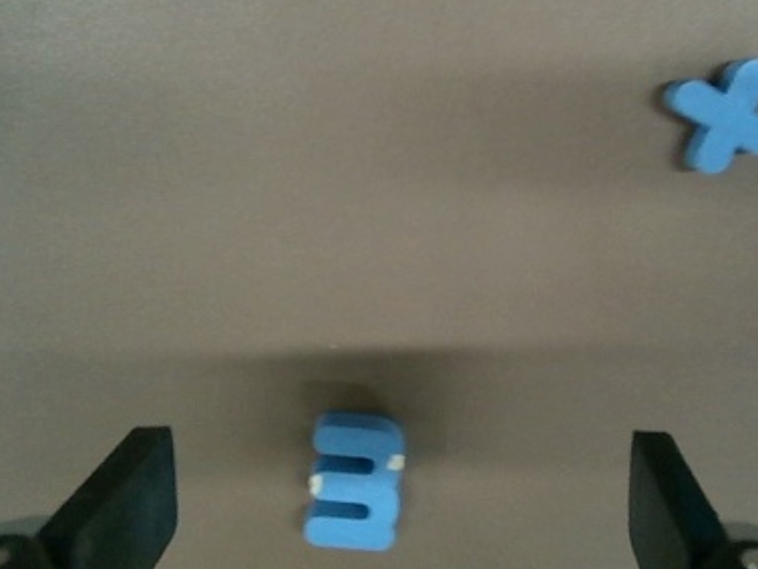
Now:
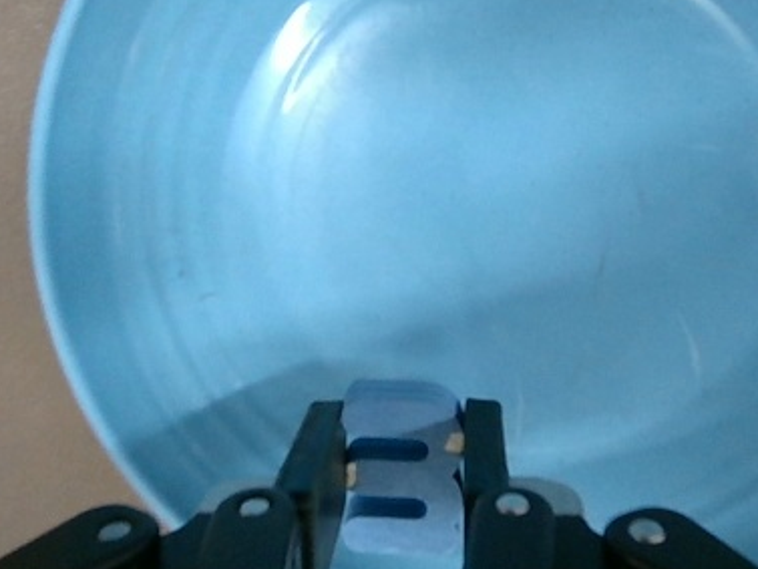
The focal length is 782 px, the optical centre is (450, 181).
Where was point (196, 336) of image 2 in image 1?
out of view
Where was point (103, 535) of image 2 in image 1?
on the gripper
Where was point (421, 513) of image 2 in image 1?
moved
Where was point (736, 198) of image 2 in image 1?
out of view
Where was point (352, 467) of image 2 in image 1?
moved
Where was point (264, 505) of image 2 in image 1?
on the gripper
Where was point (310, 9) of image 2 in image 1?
out of view
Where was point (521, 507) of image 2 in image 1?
on the gripper
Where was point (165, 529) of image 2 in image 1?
on the gripper
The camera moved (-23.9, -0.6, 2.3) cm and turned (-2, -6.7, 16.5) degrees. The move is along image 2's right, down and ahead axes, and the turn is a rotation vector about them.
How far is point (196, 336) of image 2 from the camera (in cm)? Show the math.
Same point in image 1: out of view, so can't triangulate
Depth: about 17.5 cm
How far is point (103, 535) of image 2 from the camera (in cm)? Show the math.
Same point in image 1: it moves with the camera, so can't triangulate
Depth: about 10.7 cm
